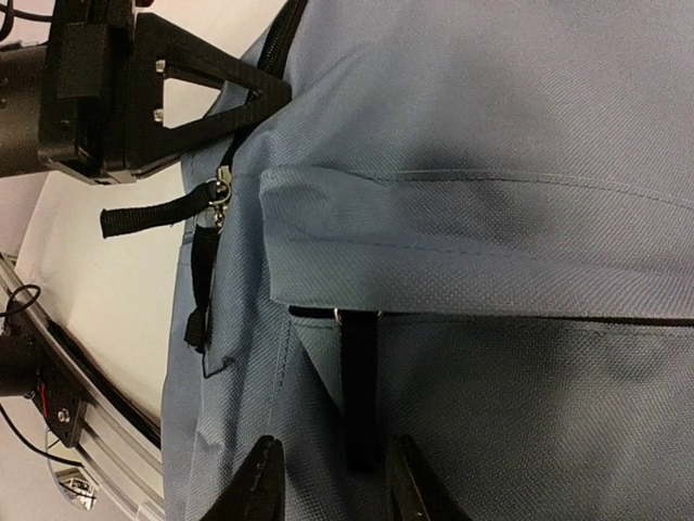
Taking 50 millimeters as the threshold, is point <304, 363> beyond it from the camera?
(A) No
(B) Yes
(B)
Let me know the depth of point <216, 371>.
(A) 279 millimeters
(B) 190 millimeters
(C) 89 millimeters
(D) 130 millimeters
(D)
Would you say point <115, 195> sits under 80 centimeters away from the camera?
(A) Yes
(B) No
(A)
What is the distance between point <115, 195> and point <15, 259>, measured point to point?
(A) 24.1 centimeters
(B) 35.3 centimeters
(A)
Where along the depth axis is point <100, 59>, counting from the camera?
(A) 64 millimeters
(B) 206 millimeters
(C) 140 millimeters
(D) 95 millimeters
(D)
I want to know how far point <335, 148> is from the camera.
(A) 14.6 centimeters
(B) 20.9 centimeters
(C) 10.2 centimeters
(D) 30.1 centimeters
(A)
